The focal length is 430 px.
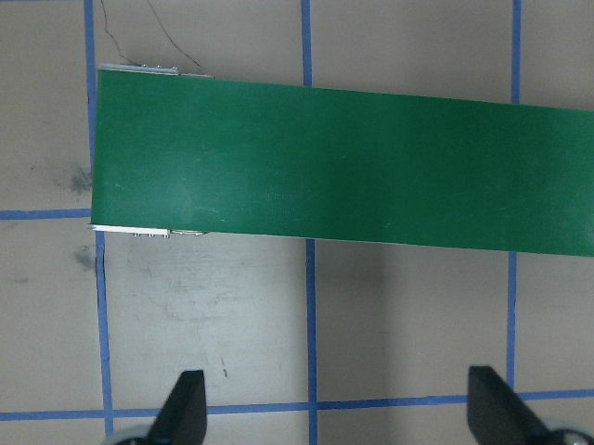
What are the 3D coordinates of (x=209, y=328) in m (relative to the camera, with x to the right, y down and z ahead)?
(-0.108, 0.126, 0.504)

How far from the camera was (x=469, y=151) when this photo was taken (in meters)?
0.434

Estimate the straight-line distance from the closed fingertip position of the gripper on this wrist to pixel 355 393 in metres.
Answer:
0.387

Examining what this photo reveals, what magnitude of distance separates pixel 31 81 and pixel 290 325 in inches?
15.90

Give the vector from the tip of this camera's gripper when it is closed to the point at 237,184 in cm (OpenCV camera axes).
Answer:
(-7.5, -9.6, 26.4)

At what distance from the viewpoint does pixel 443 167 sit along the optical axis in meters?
0.433

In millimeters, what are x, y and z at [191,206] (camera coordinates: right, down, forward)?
(-108, -15, 422)

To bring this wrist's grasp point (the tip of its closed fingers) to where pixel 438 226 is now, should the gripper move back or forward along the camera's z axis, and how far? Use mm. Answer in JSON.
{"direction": "forward", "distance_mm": 274}

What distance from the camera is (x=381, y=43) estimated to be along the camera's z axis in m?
0.491

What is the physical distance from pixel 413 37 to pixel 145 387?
1.685ft

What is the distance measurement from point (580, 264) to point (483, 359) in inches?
6.44

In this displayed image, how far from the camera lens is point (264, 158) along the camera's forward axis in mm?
425

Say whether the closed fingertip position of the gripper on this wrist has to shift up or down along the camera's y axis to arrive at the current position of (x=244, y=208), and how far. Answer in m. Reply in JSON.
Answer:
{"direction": "up", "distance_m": 0.072}

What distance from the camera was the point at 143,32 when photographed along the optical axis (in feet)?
1.575

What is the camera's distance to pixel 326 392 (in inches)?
20.20

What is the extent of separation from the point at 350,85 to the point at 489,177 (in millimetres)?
184

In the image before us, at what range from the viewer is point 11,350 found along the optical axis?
0.497m

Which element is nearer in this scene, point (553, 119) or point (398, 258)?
point (553, 119)

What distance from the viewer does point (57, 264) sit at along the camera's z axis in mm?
492

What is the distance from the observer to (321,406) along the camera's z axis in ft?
1.687

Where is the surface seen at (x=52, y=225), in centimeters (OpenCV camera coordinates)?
(-28.4, 0.5, 48.9)

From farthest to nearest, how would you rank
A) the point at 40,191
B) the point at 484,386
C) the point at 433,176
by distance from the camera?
1. the point at 40,191
2. the point at 433,176
3. the point at 484,386

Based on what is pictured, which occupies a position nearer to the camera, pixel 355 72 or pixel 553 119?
pixel 553 119

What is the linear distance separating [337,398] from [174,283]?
9.35 inches

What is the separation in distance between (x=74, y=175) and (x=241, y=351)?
0.279m

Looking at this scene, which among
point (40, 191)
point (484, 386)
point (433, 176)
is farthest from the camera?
point (40, 191)

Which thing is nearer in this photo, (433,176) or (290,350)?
(433,176)
